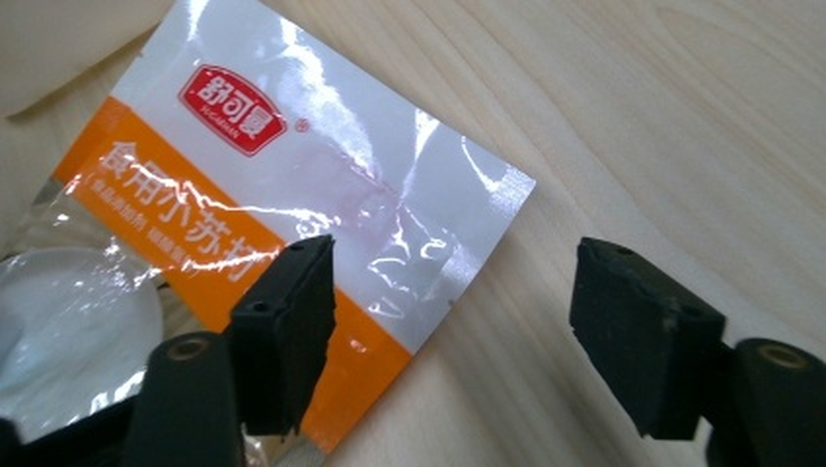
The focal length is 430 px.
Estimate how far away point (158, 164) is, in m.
0.15
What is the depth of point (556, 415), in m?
0.12
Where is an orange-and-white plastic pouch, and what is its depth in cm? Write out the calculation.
Pixel: (250, 150)
Endpoints: (198, 322), (365, 75)
Apparent size = sqrt((365 - 198)^2 + (322 - 75)^2) = 298 px
True size ≈ 9.7 cm
Distance = focal length * true size / apparent size = 430 * 9.7 / 298 = 14.0 cm
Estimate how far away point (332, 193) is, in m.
0.14
